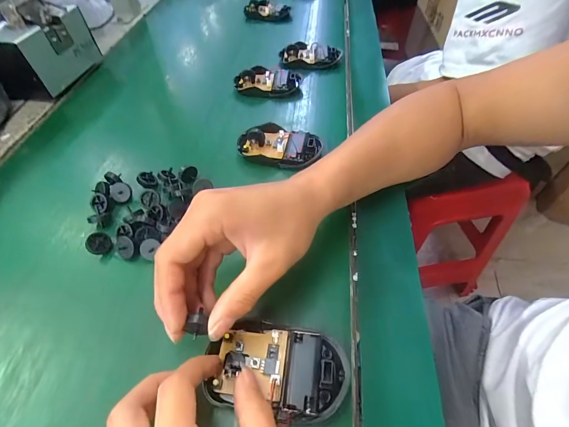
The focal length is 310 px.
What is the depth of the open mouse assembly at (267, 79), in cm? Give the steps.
Endpoints: (233, 79), (299, 86)
Physical span ≈ 9.5 cm
Span in the image = √((299 - 233)² + (86 - 79)²) = 66 px
Distance = focal length × physical span / span in the image = 310 × 9.5 / 66 = 44.6 cm
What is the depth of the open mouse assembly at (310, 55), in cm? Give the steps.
Endpoints: (278, 54), (341, 56)
Physical span ≈ 10.0 cm
Span in the image = √((341 - 278)² + (56 - 54)²) = 63 px
Distance = focal length × physical span / span in the image = 310 × 10.0 / 63 = 49.2 cm
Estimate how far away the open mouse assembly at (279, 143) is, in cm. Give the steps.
Endpoints: (239, 135), (320, 157)
Physical span ≈ 9.4 cm
Span in the image = √((320 - 239)² + (157 - 135)²) = 84 px
Distance = focal length × physical span / span in the image = 310 × 9.4 / 84 = 34.7 cm
